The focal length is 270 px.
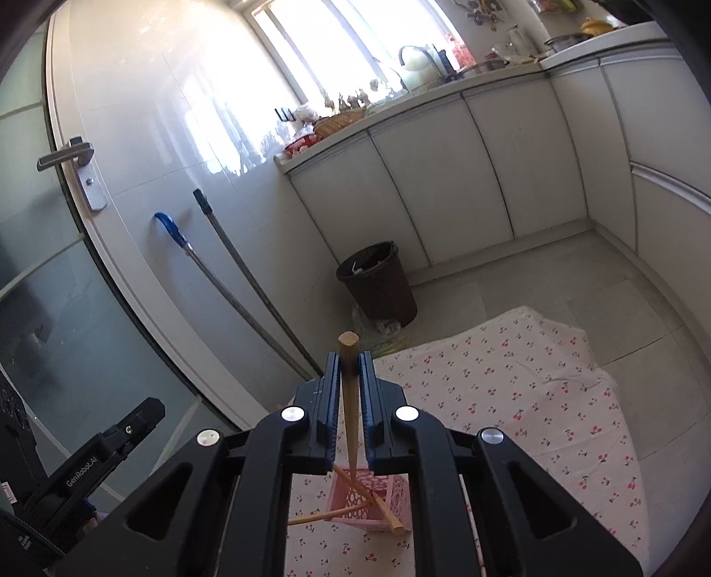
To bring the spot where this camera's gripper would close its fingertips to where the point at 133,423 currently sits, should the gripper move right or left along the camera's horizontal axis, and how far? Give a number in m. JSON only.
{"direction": "left", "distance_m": 0.143}

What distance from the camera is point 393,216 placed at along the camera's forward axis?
3.631 feet

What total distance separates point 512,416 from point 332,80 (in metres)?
1.888

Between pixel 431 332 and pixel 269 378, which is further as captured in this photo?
pixel 431 332

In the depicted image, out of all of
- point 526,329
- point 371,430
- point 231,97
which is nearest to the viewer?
point 371,430

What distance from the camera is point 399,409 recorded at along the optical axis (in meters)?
0.080

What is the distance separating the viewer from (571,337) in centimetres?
38.1

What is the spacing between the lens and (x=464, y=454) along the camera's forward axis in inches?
2.52

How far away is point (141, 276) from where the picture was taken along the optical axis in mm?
381

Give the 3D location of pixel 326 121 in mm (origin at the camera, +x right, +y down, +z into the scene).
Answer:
(-107, -762, 1038)

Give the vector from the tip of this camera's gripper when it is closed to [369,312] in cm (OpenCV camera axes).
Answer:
(7.4, 3.5, 94.0)

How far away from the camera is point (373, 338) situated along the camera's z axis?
41.11 inches

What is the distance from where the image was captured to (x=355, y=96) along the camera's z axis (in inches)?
52.50

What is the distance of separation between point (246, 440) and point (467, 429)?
0.369 meters

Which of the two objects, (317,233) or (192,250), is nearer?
(192,250)

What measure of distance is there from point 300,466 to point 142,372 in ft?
1.474

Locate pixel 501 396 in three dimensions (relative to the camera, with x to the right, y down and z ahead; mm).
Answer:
(231, 156, 351)

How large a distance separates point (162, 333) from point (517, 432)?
0.579 meters

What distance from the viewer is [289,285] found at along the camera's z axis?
3.107 feet

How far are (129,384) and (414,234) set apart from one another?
110.3cm

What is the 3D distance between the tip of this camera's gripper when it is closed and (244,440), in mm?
68

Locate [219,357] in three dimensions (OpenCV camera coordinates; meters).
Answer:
(-0.320, 0.156, 0.605)

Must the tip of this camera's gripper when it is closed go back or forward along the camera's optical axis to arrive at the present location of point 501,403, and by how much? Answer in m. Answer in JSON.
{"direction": "forward", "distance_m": 0.212}

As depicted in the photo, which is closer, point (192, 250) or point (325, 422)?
point (325, 422)

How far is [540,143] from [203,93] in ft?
4.321

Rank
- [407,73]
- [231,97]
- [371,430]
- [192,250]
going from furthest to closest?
[407,73] → [231,97] → [192,250] → [371,430]

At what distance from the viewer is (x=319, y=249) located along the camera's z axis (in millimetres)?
1185
